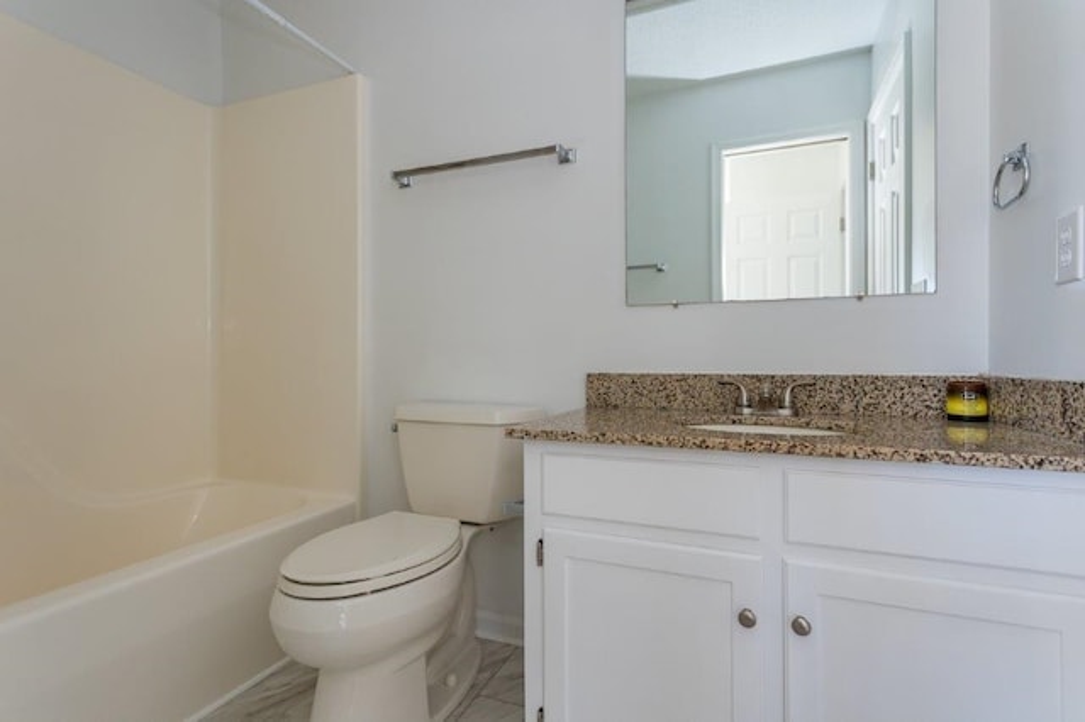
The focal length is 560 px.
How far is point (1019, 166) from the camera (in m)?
1.130
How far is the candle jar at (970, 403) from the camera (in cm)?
122.6
